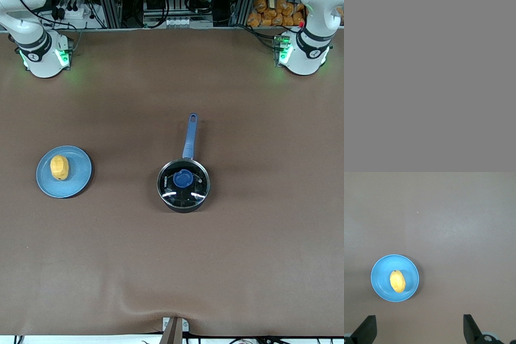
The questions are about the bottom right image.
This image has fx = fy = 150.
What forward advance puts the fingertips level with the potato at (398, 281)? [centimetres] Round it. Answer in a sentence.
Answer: The remaining forward travel before the fingers are even with the potato at (398, 281) is 39 cm.
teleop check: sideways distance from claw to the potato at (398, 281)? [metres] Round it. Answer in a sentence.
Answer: In the left-right direction, the potato at (398, 281) is displaced from the claw by 0.10 m left.
